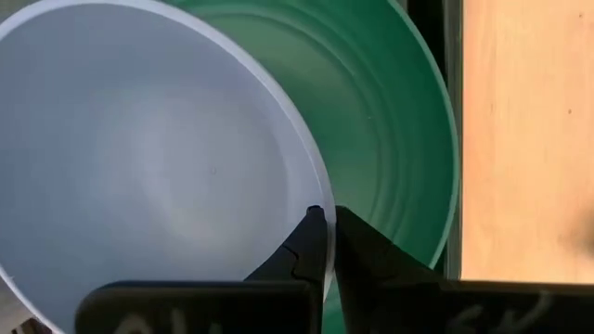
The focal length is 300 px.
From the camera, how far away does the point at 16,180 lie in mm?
126

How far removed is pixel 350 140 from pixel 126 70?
0.405ft

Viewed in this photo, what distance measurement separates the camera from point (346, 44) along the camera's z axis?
6.71 inches

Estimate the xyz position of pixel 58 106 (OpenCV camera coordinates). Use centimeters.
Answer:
(-10.2, -2.7, 12.5)

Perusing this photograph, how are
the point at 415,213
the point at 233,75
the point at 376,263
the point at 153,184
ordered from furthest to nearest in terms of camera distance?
1. the point at 415,213
2. the point at 153,184
3. the point at 233,75
4. the point at 376,263

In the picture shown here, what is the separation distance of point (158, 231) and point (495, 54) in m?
0.202

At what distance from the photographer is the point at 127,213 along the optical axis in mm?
149

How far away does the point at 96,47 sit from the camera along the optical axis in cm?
11.2

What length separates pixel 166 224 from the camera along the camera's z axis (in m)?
0.153

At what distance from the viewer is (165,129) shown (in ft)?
0.460

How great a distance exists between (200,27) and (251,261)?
10.5cm

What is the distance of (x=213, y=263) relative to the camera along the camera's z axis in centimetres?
15.1

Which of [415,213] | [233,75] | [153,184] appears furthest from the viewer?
[415,213]

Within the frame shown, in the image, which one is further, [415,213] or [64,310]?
[415,213]

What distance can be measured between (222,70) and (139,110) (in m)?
0.048

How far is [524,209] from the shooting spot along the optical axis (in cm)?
17.7

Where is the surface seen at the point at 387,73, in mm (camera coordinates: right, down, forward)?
(48, -53, 164)

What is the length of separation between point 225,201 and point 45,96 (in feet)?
0.281

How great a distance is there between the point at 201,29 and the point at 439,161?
127 millimetres

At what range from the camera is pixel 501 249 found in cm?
18.5

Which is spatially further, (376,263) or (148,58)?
(148,58)

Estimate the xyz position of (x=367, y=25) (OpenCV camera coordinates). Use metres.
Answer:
(0.035, -0.075, 0.155)
